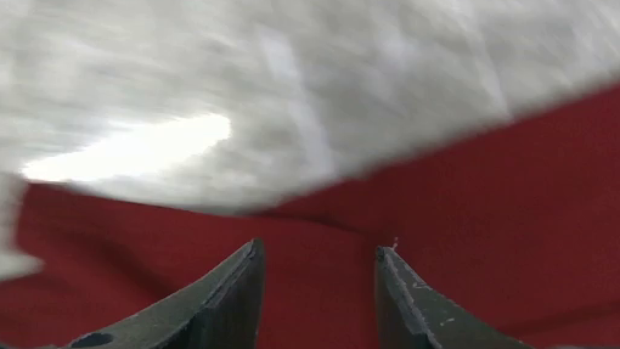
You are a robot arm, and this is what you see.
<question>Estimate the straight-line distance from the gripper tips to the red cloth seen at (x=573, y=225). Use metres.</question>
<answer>approx. 0.210 metres</answer>
